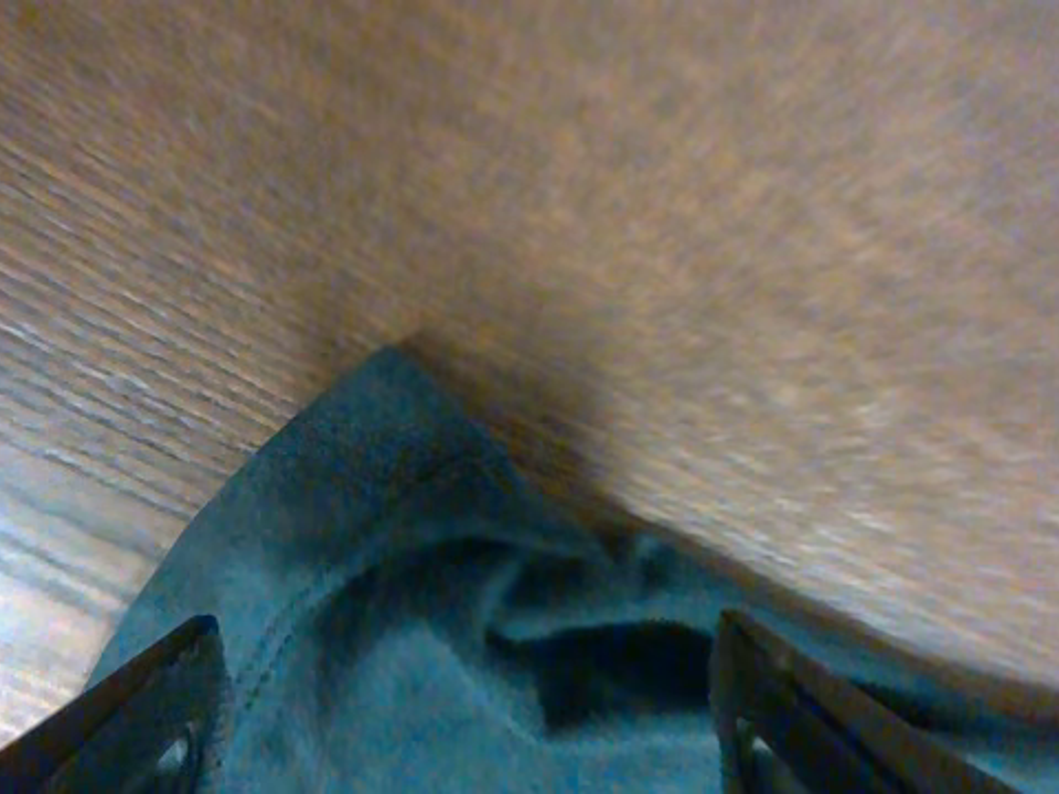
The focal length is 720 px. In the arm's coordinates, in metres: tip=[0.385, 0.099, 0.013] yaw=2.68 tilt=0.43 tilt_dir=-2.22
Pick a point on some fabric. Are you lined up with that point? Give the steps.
Fabric: at (468, 649)
Spot straight below the gripper: (458, 601)
Offset right in the image ≈ 0.002 m
Offset up in the image ≈ -0.008 m
Image right, in the arm's axes = (cos(yaw), sin(yaw)) = (cos(2.68), sin(2.68)) = (-0.895, 0.445)
Image up, in the arm's axes = (-sin(yaw), cos(yaw)) = (-0.445, -0.895)
Move = offset right * image right + offset up * image up = 0.002 * (-0.895, 0.445) + (-0.008) * (-0.445, -0.895) = (0.002, 0.008) m
New position = tip + move = (0.385, 0.099) + (0.002, 0.008) = (0.387, 0.107) m
Length of the move = sqrt(0.002^2 + 0.008^2) = 0.008 m
Lined up (within 0.02 m)? 0.008 < 0.02, so yes
